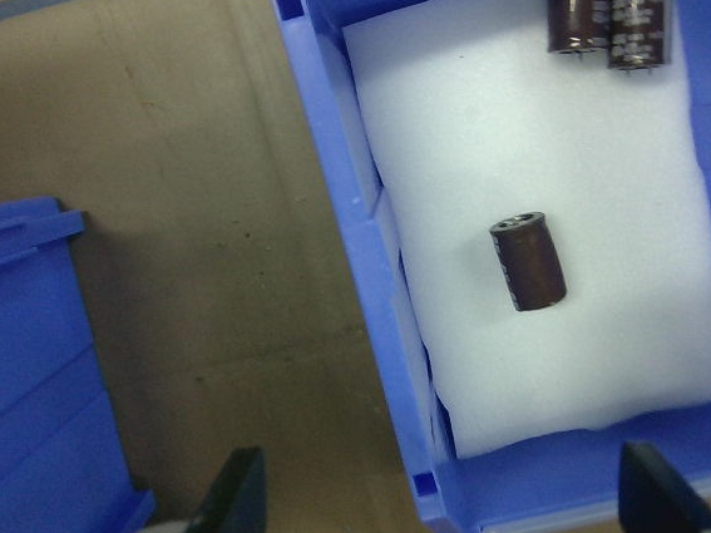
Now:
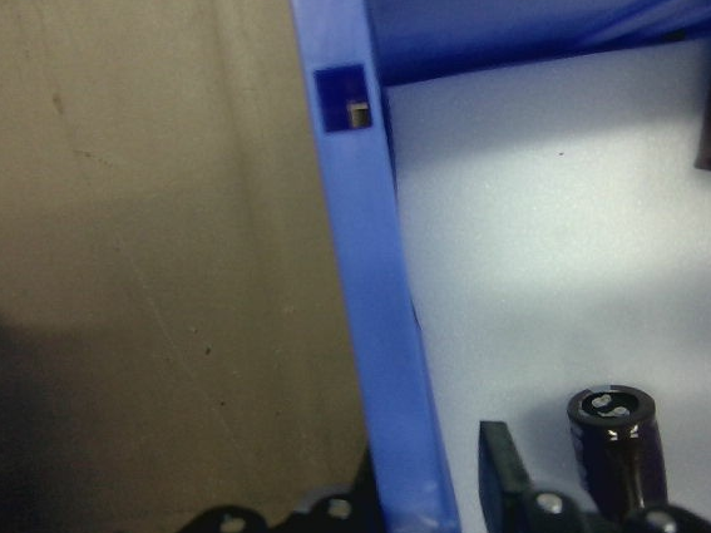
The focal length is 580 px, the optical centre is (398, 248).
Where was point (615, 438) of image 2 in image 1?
moved
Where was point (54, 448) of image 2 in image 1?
[148, 319]
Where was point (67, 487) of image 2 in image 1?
[159, 348]
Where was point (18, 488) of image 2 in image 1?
[123, 351]
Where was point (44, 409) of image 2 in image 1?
[139, 290]
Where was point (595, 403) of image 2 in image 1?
moved
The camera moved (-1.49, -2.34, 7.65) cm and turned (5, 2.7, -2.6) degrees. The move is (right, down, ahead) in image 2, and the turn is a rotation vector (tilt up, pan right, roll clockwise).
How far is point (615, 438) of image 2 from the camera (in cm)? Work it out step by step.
Match in image 1: it moved, so can't triangulate
Depth by eye ≈ 20.9 cm
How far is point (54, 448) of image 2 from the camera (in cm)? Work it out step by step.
Match in image 1: (148, 319)
Lens distortion: small
With the camera's turn undone = (148, 319) rotated by (-5, -2.7, 2.6) degrees = (107, 361)
Parallax in y = 361 − 448 = -87 px
Pixels from centre = 361 − 248 = 113 px
Depth = (focal length × move down − pixels from centre × move ahead) / parallax = (580 × (-2.34) − 113 × 7.65) / (-87) = (-1357.2 − 864.45) / (-87) = -2221.65 / (-87) = 25.5 cm
